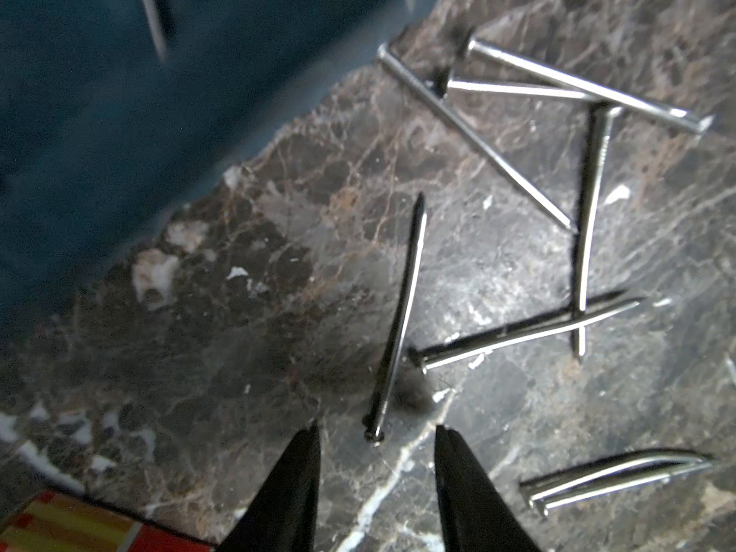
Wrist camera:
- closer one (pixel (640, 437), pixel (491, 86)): pixel (491, 86)
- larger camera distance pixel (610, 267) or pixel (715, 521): pixel (715, 521)
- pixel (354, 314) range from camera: 0.10 m
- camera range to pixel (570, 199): 0.09 m
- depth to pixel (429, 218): 0.09 m
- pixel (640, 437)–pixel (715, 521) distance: 0.06 m
